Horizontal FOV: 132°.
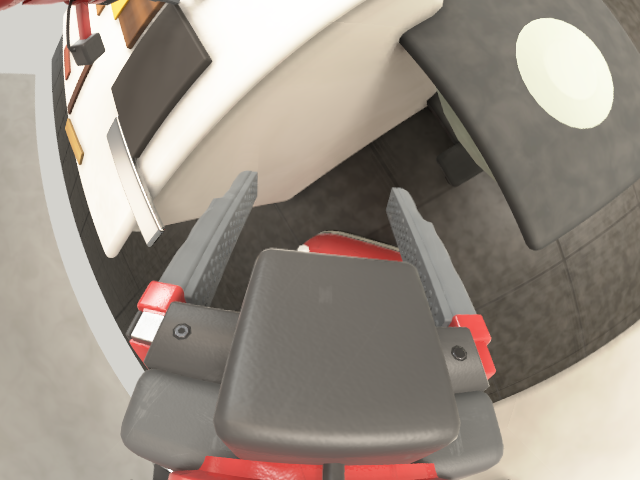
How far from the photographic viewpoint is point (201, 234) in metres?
0.103

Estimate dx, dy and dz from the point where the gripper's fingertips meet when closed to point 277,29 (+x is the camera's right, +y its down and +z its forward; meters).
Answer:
(-0.045, -0.182, 0.055)

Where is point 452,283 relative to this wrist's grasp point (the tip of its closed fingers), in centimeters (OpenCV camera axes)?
(4.8, 4.6, -7.0)

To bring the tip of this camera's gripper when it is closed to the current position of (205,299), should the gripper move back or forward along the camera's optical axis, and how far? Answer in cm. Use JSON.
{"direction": "back", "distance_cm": 7.7}

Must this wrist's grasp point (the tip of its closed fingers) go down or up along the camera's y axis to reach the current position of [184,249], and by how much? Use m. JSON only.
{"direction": "down", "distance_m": 0.033}

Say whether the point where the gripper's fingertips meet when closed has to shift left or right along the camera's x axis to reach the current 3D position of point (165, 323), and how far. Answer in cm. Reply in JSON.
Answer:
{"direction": "left", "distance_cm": 3.9}

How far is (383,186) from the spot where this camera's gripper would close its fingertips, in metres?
0.836

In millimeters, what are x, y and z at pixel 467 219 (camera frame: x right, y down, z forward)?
(512, -71, 869)

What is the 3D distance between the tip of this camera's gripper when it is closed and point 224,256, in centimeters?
7.9

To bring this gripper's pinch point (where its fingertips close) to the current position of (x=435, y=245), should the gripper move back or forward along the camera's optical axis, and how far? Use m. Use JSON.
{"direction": "back", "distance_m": 0.051}

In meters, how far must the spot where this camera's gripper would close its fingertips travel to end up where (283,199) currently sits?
0.843

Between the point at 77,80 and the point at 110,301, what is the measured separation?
2.275m

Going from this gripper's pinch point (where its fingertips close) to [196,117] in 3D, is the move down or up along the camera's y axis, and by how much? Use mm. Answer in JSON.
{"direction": "up", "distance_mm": 111}

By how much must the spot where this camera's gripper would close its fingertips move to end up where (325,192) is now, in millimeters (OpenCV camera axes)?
(18, -150, 874)

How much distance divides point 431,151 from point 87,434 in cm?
394.3

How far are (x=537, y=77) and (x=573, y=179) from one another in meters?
0.154

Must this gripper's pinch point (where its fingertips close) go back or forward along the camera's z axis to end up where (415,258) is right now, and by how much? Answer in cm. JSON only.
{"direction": "back", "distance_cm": 5.0}

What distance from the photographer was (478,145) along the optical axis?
1.094 ft

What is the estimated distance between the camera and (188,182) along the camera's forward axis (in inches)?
16.83

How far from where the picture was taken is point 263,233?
1181mm
